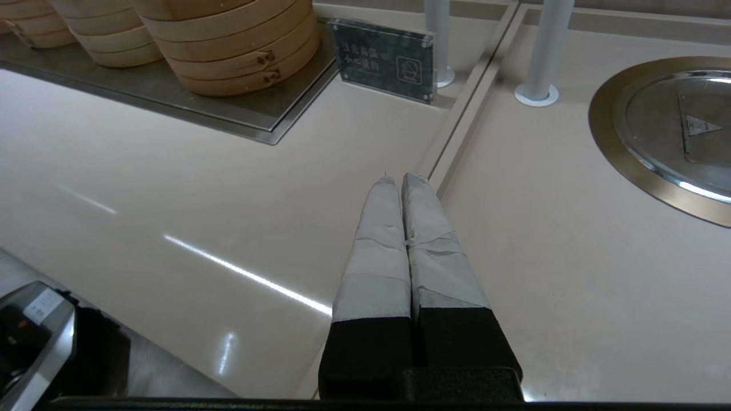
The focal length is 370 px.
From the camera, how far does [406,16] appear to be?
2.300 feet

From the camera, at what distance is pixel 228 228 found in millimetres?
446

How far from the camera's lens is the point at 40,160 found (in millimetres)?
591

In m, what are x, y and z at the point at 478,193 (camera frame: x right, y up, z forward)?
(0.129, 0.020, 0.427)

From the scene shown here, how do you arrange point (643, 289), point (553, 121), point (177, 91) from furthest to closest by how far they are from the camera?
point (177, 91)
point (553, 121)
point (643, 289)

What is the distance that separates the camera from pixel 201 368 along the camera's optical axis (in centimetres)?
34.5

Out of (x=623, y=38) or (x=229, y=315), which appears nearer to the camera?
(x=229, y=315)

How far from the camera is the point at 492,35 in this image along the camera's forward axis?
61.7 cm

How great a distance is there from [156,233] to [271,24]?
0.347m

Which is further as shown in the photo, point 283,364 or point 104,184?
point 104,184

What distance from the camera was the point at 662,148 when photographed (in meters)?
0.426

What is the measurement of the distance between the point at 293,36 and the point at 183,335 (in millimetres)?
470

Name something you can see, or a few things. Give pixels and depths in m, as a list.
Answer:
- lid (679, 132): 0.439 m
- small sign (385, 60): 0.516 m

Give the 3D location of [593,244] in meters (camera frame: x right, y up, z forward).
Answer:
(0.227, -0.034, 0.369)

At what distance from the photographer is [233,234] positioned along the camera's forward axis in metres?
0.439

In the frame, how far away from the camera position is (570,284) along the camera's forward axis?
0.348 m

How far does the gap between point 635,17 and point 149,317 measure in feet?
2.511

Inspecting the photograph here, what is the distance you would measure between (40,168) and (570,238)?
0.755 metres
